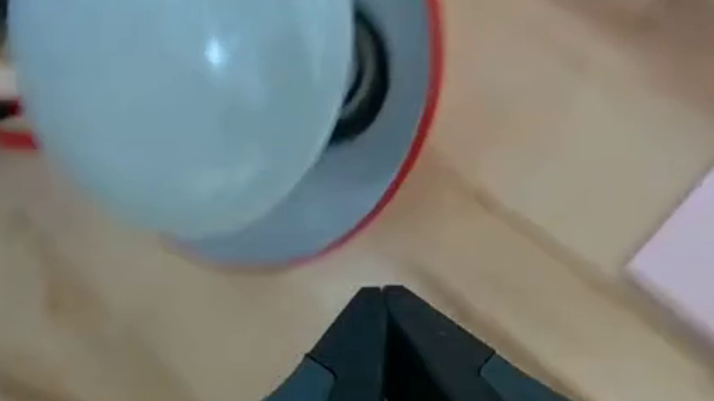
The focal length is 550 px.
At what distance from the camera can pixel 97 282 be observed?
320 millimetres

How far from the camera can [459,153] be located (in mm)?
267

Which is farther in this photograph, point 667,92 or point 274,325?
point 274,325

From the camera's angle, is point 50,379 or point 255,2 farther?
point 50,379

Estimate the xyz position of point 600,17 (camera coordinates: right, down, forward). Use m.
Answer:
(0.111, -0.083, 0.254)

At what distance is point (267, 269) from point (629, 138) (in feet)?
0.608

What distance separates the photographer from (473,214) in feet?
0.864

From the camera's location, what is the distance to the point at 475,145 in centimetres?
26.6

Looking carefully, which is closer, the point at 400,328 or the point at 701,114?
the point at 400,328

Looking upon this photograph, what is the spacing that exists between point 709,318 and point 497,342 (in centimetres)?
8.8

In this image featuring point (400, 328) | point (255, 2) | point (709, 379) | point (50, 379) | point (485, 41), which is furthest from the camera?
point (50, 379)

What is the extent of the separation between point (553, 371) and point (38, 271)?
0.982 ft

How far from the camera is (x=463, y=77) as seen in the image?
27.0 cm

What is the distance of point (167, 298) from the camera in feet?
1.004

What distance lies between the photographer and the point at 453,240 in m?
0.265

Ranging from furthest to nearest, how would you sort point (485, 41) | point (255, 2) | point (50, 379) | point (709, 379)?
point (50, 379) → point (485, 41) → point (709, 379) → point (255, 2)

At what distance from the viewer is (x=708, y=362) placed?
0.232m

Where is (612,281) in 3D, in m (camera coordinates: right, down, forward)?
(0.113, 0.036, 0.244)

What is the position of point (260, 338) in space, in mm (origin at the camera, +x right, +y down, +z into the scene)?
(-51, 73, 289)

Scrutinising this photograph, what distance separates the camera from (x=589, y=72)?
25.4 cm

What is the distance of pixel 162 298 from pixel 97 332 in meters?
0.049

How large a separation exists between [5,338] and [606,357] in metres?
0.344

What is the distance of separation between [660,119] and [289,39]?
19.6 centimetres
